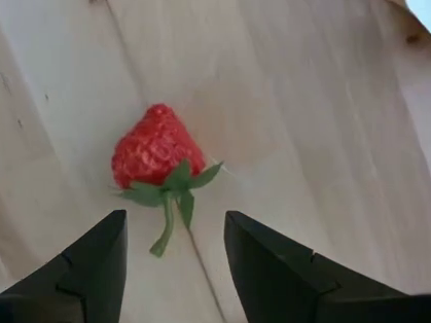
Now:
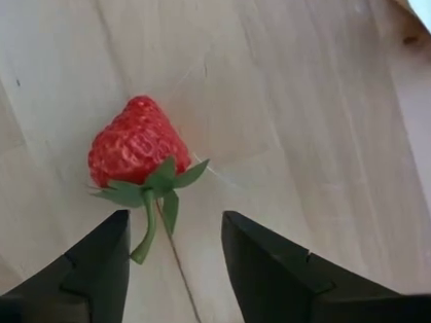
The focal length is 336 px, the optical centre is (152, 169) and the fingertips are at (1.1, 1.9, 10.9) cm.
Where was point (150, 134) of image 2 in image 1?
[167, 140]
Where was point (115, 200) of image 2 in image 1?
[136, 199]
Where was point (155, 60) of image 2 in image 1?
[170, 69]
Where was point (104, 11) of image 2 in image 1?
[121, 28]
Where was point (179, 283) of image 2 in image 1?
[199, 274]
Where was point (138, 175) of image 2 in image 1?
[156, 177]
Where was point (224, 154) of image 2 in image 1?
[239, 155]
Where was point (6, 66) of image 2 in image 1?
[36, 83]
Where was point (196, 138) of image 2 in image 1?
[212, 140]
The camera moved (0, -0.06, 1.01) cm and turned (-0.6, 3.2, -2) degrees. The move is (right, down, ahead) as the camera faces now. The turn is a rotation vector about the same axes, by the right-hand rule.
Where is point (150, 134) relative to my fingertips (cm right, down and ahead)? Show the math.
In image 1: (167, 140)
Lens distortion: small
Corrected for the turn = (167, 140) rotated by (0.6, -3.2, 2) degrees = (149, 137)
Parallax in y = 137 - 134 = 3 px, too small to triangulate
Depth ≈ 9.8 cm
Right of the camera = (x - centre x) * depth / focal length = (150 - 152) * 9.8 / 336 = -0.1 cm
Down from the camera = (y - centre y) * depth / focal length = (134 - 169) * 9.8 / 336 = -1.0 cm
Offset = (right, down, depth) - fingertips = (-0.1, -1.0, 9.8) - (1.1, 1.9, 10.9) = (-1.2, -2.9, -1.1) cm
Between the fingers? no
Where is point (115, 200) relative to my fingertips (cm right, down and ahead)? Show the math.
In image 1: (136, 199)
Lens distortion: small
Corrected for the turn = (136, 199) rotated by (0.6, -3.2, 2) degrees = (116, 195)
Parallax in y = 195 - 200 = -5 px, too small to triangulate
Depth ≈ 9.9 cm
Right of the camera = (x - centre x) * depth / focal length = (115 - 152) * 9.9 / 336 = -1.1 cm
Down from the camera = (y - centre y) * depth / focal length = (200 - 169) * 9.9 / 336 = 0.9 cm
Offset = (right, down, depth) - fingertips = (-1.1, 0.9, 9.9) - (1.1, 1.9, 10.9) = (-2.2, -1.0, -1.0) cm
Between the fingers? maybe
